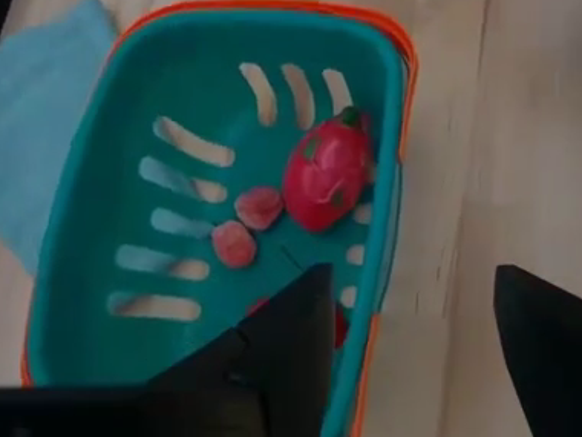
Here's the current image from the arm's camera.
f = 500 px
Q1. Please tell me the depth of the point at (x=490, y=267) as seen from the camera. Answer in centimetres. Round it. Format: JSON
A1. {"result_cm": 28}

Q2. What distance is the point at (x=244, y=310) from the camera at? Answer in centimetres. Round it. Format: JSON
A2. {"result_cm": 32}

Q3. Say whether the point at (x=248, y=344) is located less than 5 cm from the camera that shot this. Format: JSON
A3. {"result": false}

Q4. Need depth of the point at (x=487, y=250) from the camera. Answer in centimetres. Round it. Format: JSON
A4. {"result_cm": 28}

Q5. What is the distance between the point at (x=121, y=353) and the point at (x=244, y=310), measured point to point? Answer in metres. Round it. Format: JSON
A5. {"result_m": 0.07}

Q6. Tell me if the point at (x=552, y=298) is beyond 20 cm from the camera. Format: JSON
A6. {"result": false}

